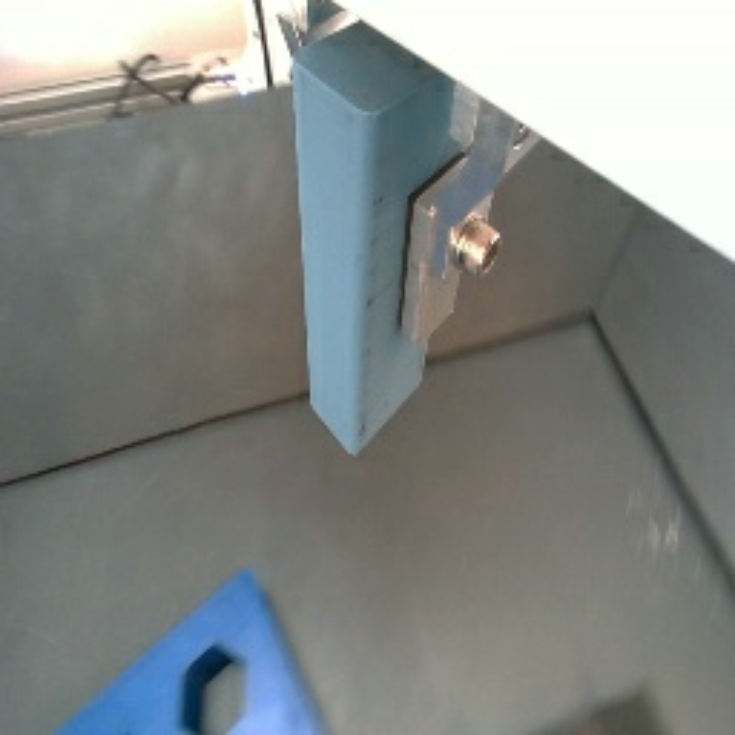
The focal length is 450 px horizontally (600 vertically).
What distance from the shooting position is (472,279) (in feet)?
1.449

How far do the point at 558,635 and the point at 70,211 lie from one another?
466 millimetres

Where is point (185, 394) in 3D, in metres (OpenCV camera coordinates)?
(-0.159, 0.017, 0.412)

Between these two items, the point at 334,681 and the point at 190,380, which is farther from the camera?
the point at 190,380

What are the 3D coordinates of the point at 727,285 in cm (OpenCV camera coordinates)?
(32.4, -5.6, 39.1)

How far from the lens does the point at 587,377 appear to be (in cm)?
44.8

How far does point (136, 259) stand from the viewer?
38.3cm

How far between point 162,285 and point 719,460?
487mm

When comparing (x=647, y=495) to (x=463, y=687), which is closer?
(x=463, y=687)

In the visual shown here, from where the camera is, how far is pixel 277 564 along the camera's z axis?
36.8cm

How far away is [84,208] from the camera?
14.54 inches

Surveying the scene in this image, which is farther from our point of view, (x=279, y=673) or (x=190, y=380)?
(x=190, y=380)

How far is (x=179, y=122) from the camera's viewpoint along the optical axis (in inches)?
14.72

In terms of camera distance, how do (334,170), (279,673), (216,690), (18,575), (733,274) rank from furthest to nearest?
(733,274) → (18,575) → (216,690) → (279,673) → (334,170)

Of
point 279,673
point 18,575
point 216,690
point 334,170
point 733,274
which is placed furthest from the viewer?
point 733,274

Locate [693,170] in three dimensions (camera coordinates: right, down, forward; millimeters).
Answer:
(44, -20, 59)

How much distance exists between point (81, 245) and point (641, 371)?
1.682 ft

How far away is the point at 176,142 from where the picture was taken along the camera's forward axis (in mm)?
376

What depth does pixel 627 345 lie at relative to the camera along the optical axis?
44.2 centimetres

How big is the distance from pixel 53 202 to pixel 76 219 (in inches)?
0.74

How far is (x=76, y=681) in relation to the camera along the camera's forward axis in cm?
33.0

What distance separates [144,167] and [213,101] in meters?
0.071
